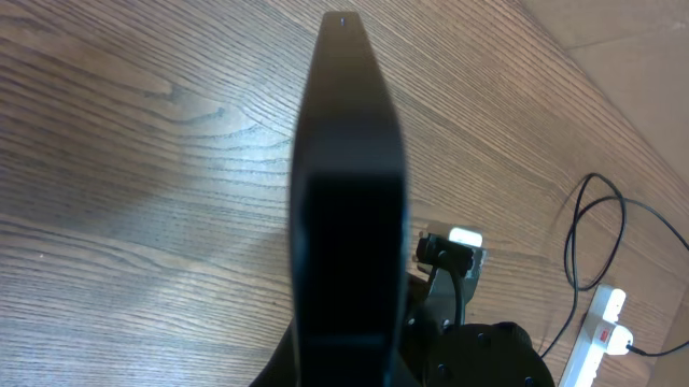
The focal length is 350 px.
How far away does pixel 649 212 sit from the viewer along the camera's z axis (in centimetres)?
65.7

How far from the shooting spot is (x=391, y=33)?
33.2 cm

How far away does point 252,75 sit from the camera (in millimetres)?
281

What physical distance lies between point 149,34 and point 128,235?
0.147 m

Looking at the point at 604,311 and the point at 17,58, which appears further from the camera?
the point at 604,311

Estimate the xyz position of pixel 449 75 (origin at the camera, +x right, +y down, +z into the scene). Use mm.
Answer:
(111, -127, 374)

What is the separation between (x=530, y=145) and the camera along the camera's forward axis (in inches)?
17.99

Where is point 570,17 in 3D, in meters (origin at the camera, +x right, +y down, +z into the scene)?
(0.257, -0.202, 0.396)

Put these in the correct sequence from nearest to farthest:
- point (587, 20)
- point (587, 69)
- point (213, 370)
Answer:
point (213, 370)
point (587, 20)
point (587, 69)

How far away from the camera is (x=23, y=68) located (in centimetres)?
21.7

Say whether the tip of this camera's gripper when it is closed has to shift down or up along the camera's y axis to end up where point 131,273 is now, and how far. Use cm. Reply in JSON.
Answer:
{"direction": "down", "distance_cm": 2.8}

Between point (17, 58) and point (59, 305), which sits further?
point (59, 305)

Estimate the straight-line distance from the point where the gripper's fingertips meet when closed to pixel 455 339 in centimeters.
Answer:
11.4

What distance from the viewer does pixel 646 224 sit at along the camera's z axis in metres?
0.659

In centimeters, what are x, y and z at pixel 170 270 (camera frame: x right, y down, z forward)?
(-14.1, 6.2, 28.1)

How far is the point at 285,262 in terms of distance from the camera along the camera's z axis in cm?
32.7

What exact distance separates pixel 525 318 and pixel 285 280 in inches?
15.80

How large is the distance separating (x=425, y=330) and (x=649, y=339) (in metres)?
0.838

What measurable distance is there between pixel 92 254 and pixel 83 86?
11.8cm

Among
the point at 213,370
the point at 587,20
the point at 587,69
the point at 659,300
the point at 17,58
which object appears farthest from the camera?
the point at 659,300

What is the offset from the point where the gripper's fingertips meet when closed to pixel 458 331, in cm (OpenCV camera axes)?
(6.1, 4.0, 9.1)

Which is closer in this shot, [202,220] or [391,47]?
[202,220]

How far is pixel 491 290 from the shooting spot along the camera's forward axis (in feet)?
1.565

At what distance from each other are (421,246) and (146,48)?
0.246 meters

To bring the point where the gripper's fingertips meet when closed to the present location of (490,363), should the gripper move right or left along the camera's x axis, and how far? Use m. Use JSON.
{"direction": "right", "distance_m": 0.072}

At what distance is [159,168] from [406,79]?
0.783 ft

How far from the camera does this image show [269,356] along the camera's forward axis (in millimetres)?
64
